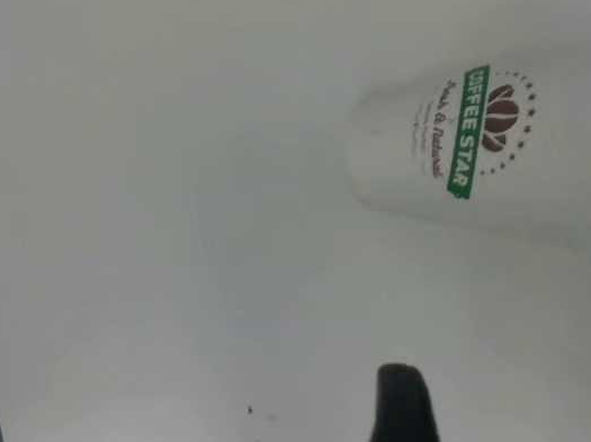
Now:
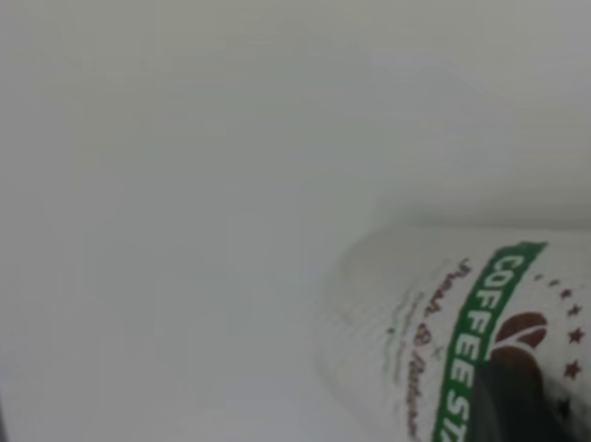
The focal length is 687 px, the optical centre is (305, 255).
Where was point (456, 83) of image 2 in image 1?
[419, 13]
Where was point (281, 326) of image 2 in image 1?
[285, 170]
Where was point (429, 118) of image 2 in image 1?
[401, 33]
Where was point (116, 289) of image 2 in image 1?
[139, 153]
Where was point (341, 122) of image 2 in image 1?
[341, 33]
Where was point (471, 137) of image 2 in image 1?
[426, 46]
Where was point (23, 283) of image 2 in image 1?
[37, 155]
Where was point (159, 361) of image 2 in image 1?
[177, 204]
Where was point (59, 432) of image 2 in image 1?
[69, 271]
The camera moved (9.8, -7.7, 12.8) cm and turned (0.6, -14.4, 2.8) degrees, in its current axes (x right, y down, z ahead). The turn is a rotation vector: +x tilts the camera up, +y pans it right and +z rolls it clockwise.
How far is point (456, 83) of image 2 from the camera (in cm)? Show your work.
Same point in image 1: (419, 13)
Lens distortion: small
With the camera's turn undone = (419, 13) rotated by (-0.6, 14.4, -2.8) degrees = (594, -7)
Parallax in x = 594 - 456 = 138 px
Pixels from centre = 594 - 305 = 289 px
Depth = (focal length × move right - pixels from centre × move ahead) / parallax = (687 × 9.8 - 289 × 12.8) / 138 = (6732.6 - 3699.2) / 138 = 3033.4 / 138 = 22.0 cm
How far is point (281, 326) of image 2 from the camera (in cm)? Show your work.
Same point in image 1: (285, 170)
Lens distortion: small
With the camera's turn undone = (285, 170) rotated by (-0.6, 14.4, -2.8) degrees = (456, 172)
Parallax in x = 456 - 281 = 175 px
Pixels from centre = 456 - 305 = 151 px
Depth = (focal length × move right - pixels from centre × move ahead) / parallax = (687 × 9.8 - 151 × 12.8) / 175 = (6732.6 - 1932.8) / 175 = 4799.8 / 175 = 27.4 cm
